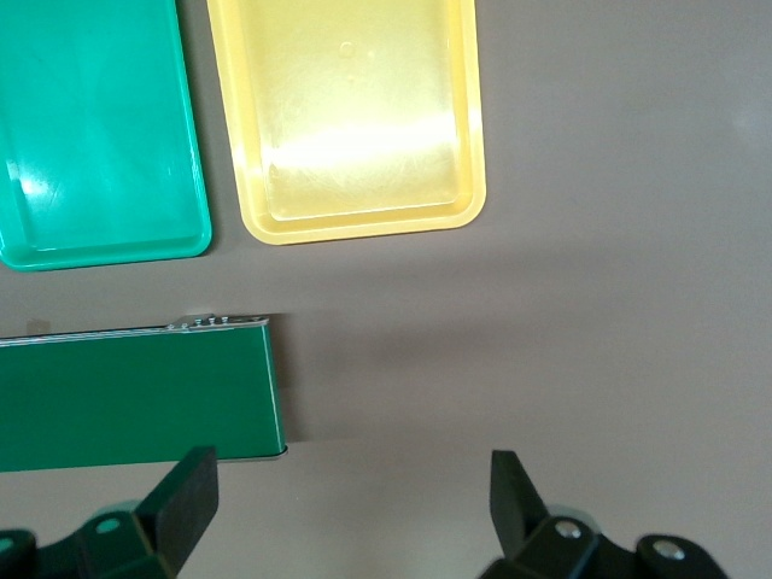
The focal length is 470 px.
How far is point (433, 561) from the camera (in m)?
0.624
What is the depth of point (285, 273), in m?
0.547
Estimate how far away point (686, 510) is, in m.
0.597
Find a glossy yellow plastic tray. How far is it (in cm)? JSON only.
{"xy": [350, 120], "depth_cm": 50.9}
